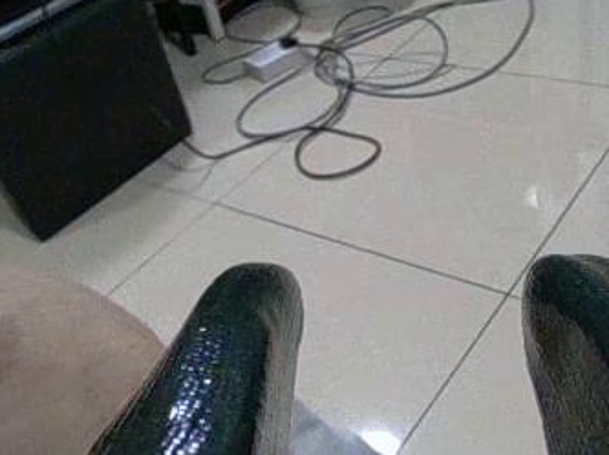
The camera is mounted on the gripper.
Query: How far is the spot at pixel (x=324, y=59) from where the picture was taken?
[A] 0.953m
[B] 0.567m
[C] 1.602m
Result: [C]
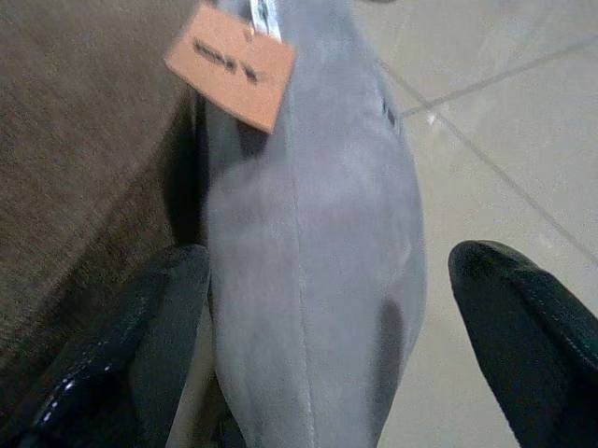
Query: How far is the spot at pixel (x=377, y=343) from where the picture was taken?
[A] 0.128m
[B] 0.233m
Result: [A]
